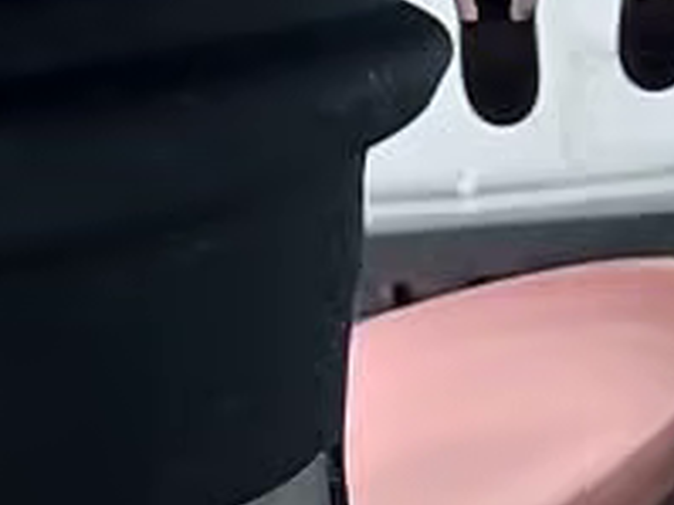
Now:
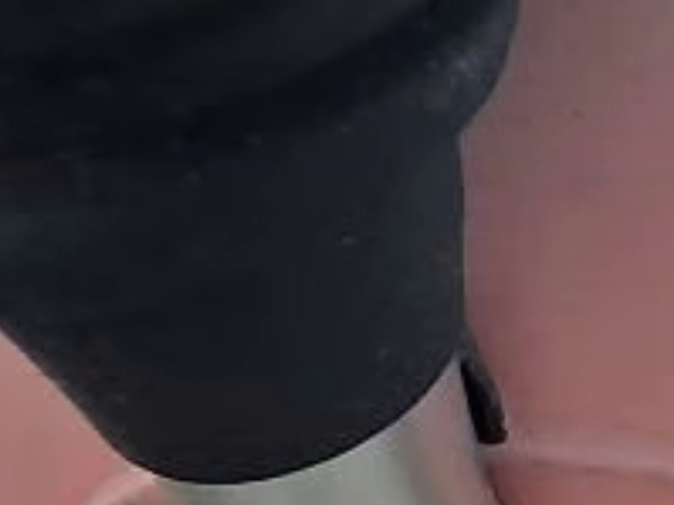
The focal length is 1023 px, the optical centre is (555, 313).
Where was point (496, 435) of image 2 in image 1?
on the gripper
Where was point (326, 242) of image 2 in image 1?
on the gripper
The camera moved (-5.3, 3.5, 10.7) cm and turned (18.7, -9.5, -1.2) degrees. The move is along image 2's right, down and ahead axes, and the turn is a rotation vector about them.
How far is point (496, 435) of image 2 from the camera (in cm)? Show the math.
Match in image 1: it moves with the camera, so can't triangulate
Depth by eye ~ 8.3 cm
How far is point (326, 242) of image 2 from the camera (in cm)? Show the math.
Match in image 1: it moves with the camera, so can't triangulate
Depth by eye ~ 5.9 cm
